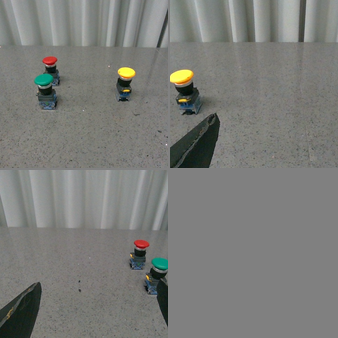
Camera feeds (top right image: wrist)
Is the yellow button at column 183, row 93 on the gripper's right or left side?
Answer:
Left
